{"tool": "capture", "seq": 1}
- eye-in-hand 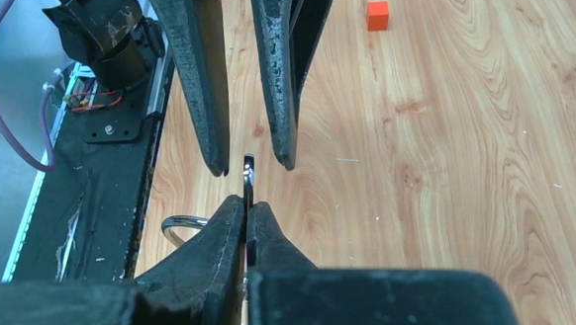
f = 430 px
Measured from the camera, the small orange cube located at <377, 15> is 52.8 cm away.
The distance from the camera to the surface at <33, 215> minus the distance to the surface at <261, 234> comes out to 33.8 cm.
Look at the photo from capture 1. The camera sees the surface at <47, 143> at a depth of 48.6 cm.
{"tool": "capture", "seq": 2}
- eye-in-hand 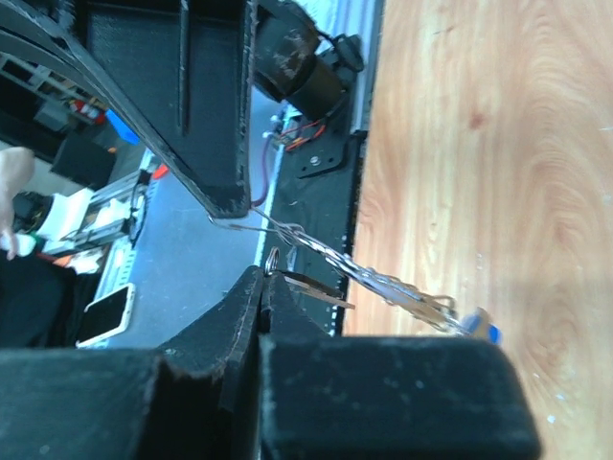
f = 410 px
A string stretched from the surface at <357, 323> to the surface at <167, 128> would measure 27.1 cm.
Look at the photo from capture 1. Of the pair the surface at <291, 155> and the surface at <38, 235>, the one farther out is the surface at <38, 235>.
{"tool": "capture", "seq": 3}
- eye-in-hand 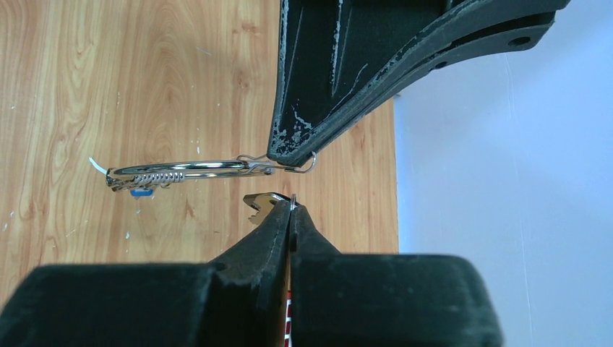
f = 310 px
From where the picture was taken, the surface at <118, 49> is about 33.2 cm away.
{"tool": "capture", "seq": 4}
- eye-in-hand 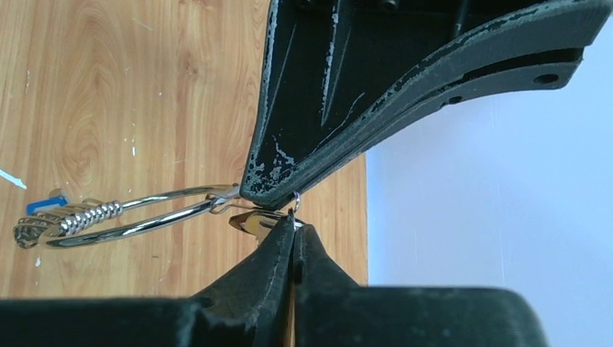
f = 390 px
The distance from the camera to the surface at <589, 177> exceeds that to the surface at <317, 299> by 55.9 cm.
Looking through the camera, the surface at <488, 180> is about 67.4 cm away.
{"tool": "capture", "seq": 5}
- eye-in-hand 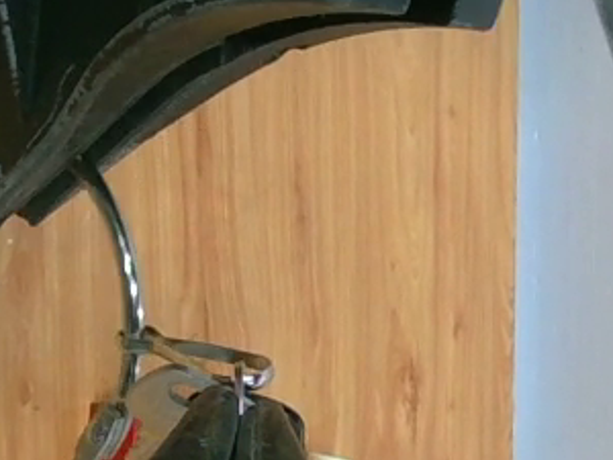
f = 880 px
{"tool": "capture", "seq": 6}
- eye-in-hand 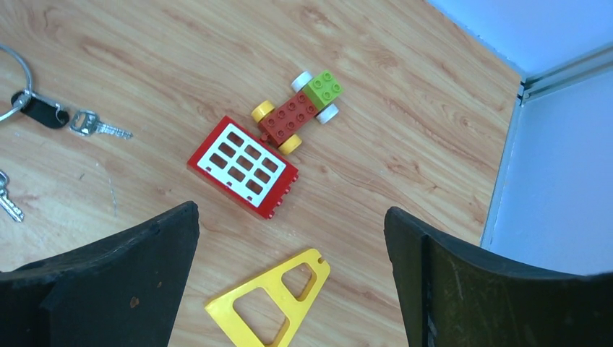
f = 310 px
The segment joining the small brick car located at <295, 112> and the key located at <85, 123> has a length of 21.0 cm.
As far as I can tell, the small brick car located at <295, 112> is 34.8 cm from the camera.
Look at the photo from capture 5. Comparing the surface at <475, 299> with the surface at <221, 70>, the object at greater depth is the surface at <475, 299>.
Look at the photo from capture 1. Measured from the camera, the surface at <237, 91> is 51.3 cm away.
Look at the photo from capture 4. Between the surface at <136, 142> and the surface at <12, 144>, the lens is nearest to the surface at <12, 144>.
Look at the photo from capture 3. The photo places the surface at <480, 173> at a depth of 62.7 cm.
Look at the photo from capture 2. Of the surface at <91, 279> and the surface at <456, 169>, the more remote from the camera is the surface at <91, 279>.
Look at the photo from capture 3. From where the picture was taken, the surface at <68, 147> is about 29.3 cm away.
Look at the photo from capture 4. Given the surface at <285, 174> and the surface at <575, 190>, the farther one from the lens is the surface at <575, 190>.
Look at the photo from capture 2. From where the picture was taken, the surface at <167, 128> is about 14.2 cm away.
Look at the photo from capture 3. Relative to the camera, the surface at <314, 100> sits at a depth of 12.7 cm.
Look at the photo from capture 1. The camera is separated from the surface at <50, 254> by 42.1 cm.
